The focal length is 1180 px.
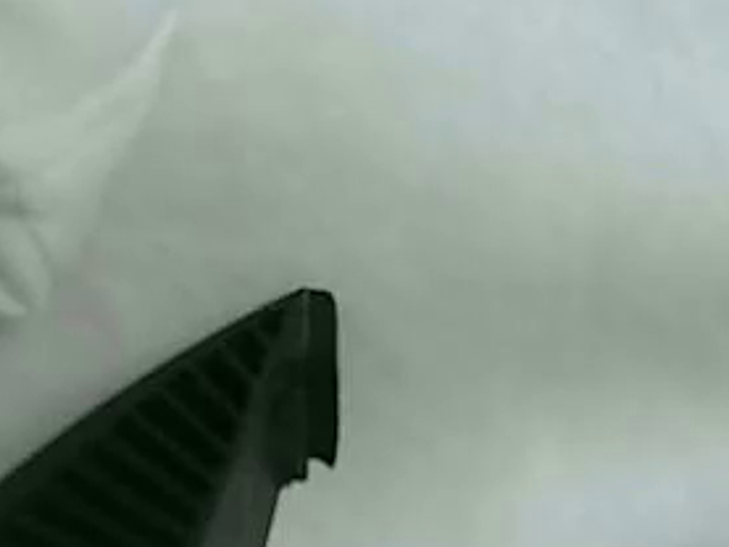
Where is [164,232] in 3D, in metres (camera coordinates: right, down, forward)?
(-0.022, -0.005, 0.130)

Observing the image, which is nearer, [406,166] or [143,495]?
[143,495]

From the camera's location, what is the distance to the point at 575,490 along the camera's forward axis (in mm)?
134

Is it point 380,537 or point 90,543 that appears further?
point 380,537

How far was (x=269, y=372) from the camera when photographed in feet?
0.381

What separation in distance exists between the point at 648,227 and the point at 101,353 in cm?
6.2

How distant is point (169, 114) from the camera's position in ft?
0.417

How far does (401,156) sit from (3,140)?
0.041m

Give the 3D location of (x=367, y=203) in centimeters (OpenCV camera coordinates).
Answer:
(0.0, -0.8, 12.8)

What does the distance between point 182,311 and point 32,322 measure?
1.7 centimetres

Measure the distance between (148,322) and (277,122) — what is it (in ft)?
0.087

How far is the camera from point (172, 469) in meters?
0.104

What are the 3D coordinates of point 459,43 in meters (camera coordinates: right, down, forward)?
(0.010, -0.024, 0.124)

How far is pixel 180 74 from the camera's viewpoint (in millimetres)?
126

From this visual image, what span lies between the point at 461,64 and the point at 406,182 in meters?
0.014

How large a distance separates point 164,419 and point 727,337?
6.1cm

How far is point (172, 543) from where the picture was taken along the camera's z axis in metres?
0.097

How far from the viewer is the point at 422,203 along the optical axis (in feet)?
0.420

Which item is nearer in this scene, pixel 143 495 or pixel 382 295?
pixel 143 495

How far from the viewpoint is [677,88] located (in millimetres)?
124

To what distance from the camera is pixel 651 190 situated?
0.127m
